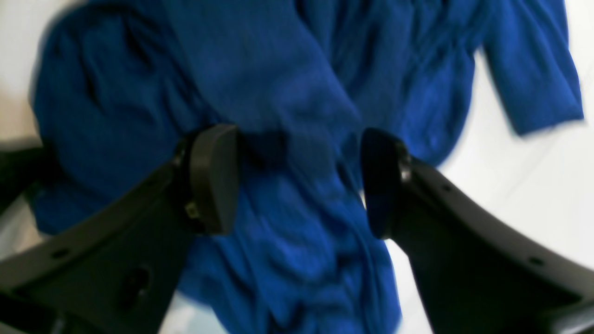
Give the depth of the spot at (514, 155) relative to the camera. 0.185m
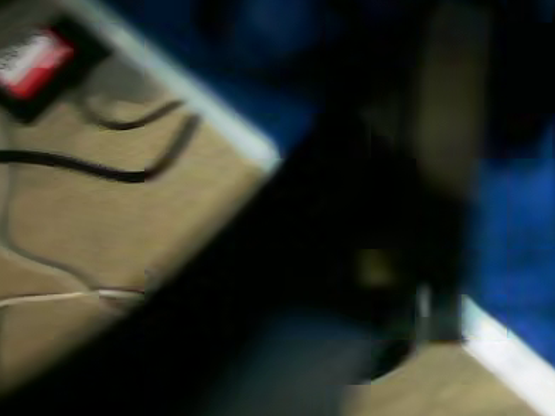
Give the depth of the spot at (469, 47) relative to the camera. 0.094m
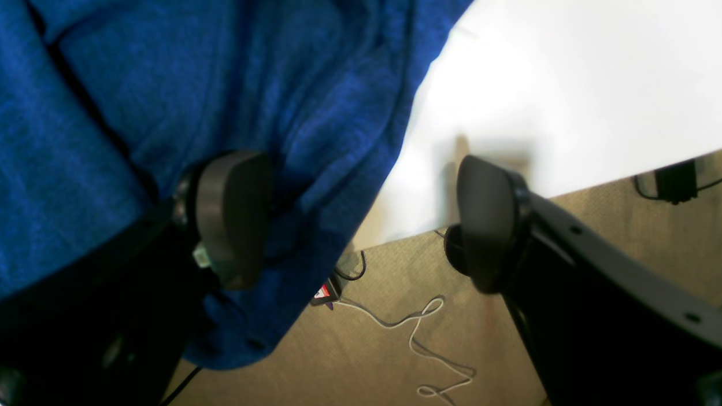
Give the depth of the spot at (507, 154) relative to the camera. 0.120m
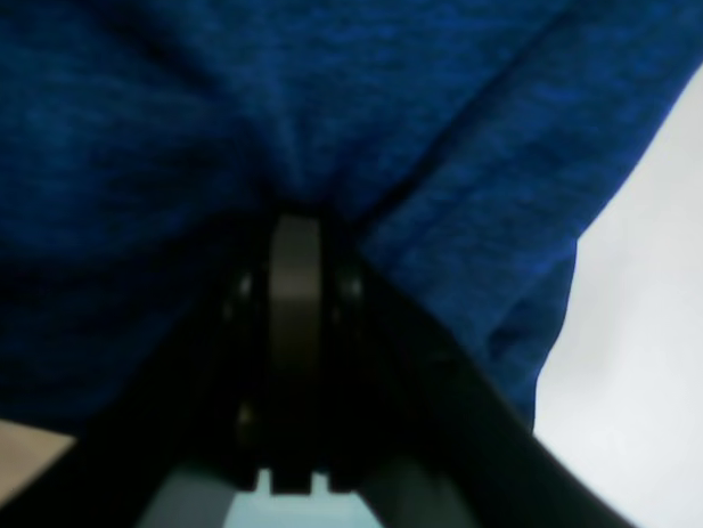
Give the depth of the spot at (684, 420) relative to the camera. 0.128m
